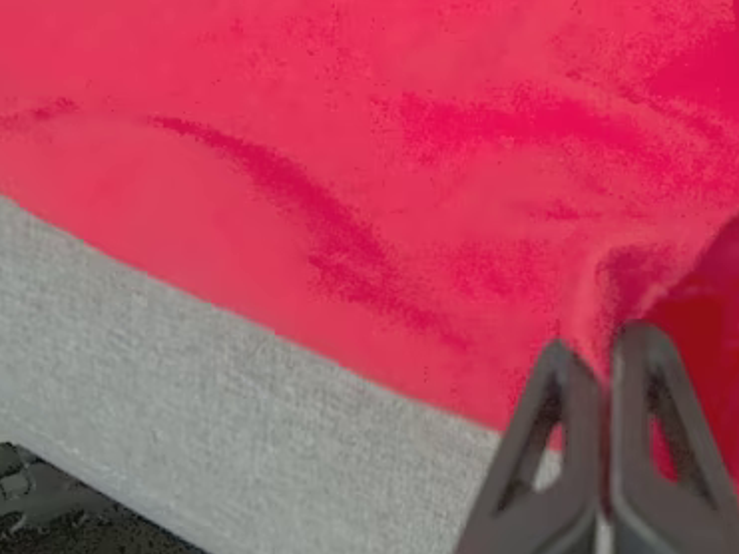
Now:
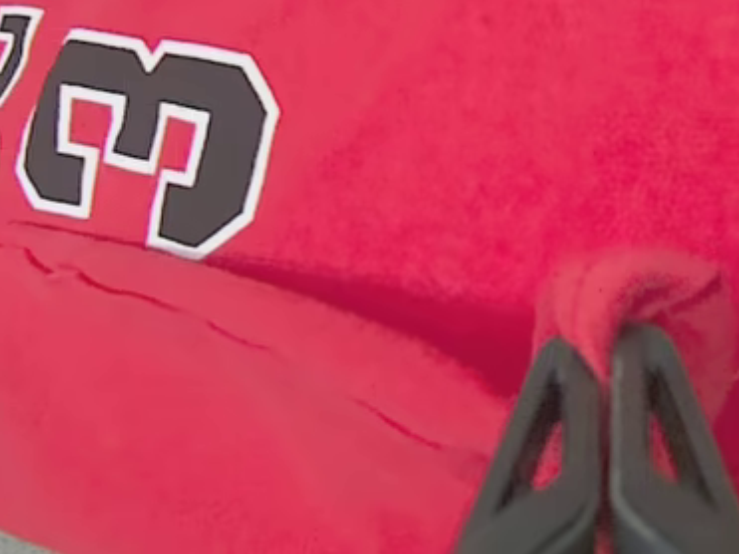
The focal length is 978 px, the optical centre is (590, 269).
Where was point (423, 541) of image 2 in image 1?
out of view
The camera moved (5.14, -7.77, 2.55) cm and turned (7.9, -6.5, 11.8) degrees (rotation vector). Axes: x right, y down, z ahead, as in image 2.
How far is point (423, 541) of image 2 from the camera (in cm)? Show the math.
Match in image 1: out of view, so can't triangulate
Depth: about 15.9 cm
